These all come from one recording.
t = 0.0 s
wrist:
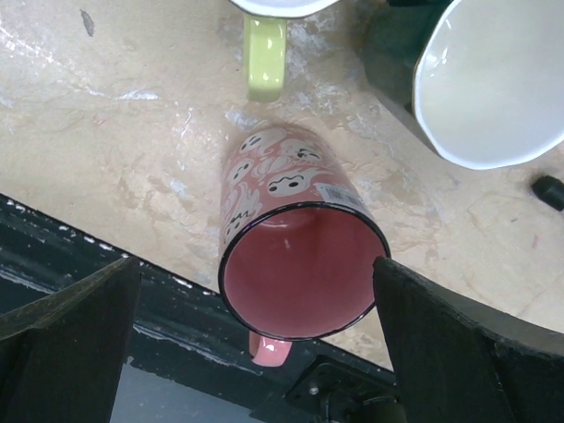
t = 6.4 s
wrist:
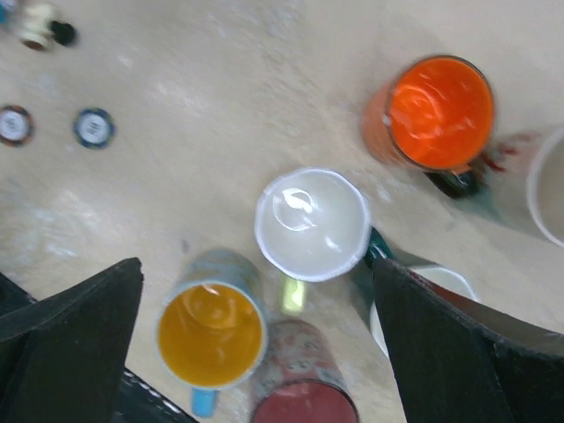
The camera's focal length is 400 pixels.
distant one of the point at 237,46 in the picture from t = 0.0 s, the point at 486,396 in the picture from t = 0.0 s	point at 237,46 in the picture from t = 0.0 s
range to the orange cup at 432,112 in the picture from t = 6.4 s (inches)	15.5
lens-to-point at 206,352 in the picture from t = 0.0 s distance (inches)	14.7
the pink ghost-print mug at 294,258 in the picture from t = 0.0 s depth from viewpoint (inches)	10.8
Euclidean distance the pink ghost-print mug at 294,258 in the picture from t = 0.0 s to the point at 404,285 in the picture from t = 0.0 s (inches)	6.2
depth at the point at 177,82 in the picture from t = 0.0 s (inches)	10.2
